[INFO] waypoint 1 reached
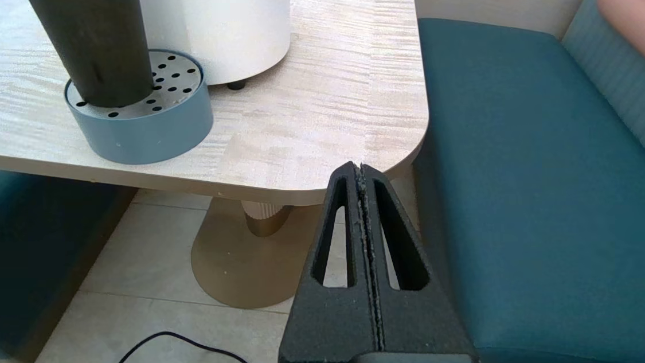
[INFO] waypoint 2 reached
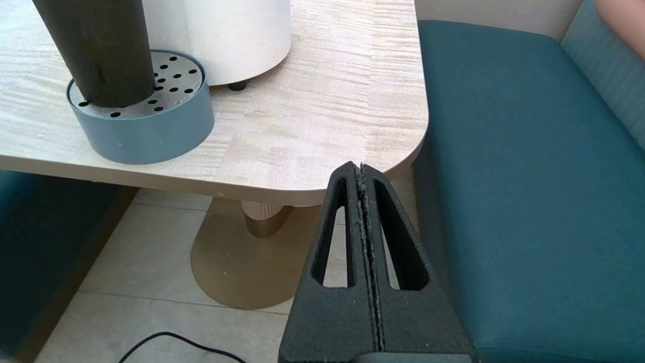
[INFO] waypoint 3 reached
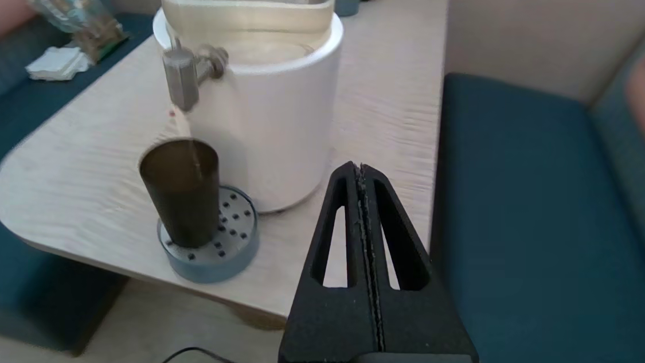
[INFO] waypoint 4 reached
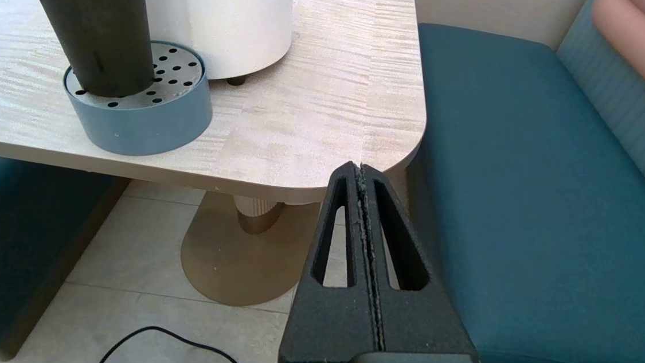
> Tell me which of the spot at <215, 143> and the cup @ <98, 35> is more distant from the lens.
spot at <215, 143>
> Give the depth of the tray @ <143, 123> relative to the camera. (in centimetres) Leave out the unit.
31.2
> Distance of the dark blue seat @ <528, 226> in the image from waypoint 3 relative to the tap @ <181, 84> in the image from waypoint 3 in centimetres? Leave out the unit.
92.3
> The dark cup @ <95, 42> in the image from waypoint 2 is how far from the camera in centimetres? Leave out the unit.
27.5
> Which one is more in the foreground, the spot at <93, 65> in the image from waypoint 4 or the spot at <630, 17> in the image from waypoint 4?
spot at <93, 65> in the image from waypoint 4
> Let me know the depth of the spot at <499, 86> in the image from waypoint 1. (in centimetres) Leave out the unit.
103.3
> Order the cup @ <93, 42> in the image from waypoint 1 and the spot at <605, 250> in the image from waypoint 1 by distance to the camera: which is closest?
cup @ <93, 42> in the image from waypoint 1
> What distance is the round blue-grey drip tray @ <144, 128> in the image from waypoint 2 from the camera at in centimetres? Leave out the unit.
31.2
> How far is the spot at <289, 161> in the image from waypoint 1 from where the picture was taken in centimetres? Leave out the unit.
34.5
